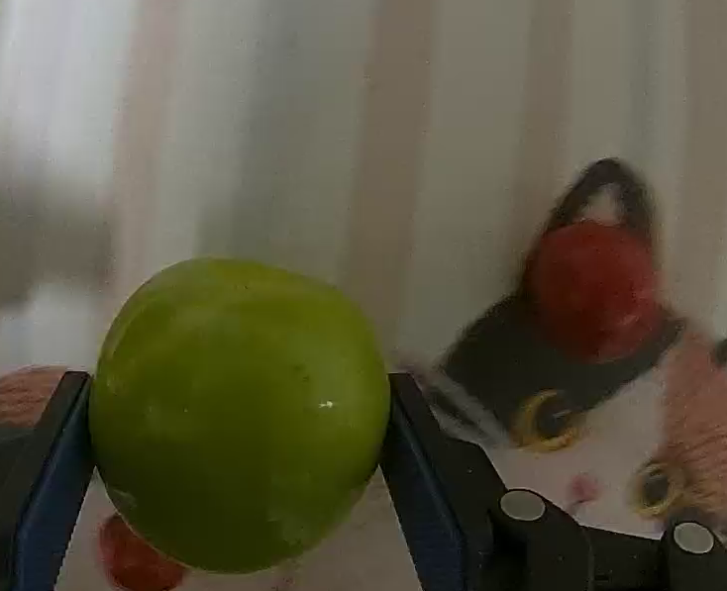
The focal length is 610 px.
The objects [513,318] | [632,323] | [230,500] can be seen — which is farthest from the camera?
[513,318]

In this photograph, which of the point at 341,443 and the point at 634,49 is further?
the point at 634,49

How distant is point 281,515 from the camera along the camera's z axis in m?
0.09

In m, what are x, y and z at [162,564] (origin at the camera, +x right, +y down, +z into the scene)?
(-0.048, 0.071, 0.142)

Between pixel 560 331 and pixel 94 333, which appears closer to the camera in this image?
pixel 560 331

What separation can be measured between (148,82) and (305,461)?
10.8 centimetres

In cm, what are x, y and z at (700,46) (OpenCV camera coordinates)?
(9.1, -6.0, 13.2)

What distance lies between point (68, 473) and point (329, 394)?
0.04m

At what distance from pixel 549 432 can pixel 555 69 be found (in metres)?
0.09

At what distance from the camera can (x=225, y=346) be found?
0.293 feet

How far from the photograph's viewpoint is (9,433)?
16.3cm

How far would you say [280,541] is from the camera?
0.318 ft

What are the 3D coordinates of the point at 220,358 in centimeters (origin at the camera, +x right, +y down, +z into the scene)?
(-2.1, 1.0, 8.9)

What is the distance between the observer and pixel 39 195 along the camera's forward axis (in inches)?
5.98

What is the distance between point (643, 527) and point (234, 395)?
0.13 m

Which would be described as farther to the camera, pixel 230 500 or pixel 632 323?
pixel 632 323

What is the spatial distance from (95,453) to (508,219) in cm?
10.3

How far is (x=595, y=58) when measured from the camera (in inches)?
5.33

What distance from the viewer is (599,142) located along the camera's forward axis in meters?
0.14

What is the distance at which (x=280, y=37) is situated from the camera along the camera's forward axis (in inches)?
5.55

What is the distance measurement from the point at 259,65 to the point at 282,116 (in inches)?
0.57

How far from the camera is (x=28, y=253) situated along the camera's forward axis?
155 millimetres

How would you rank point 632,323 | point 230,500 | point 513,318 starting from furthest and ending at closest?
point 513,318 → point 632,323 → point 230,500
